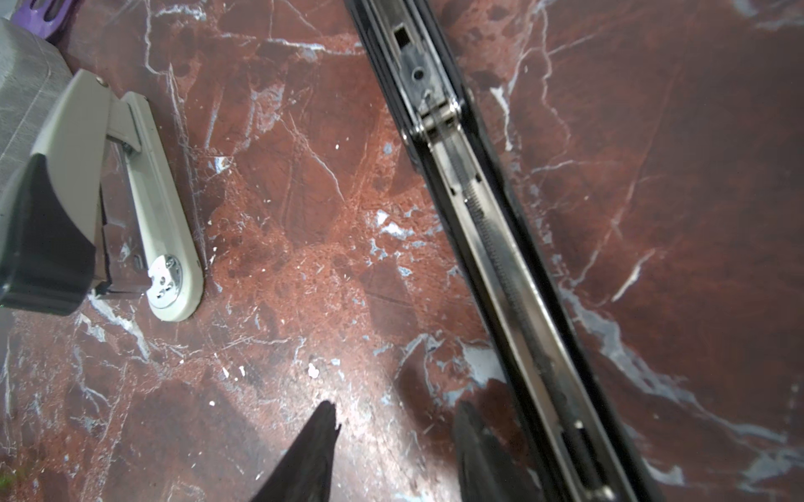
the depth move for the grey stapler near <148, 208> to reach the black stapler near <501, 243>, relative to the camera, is closer
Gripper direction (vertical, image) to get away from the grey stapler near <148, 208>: down.
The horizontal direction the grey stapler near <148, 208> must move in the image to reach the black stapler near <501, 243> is right.
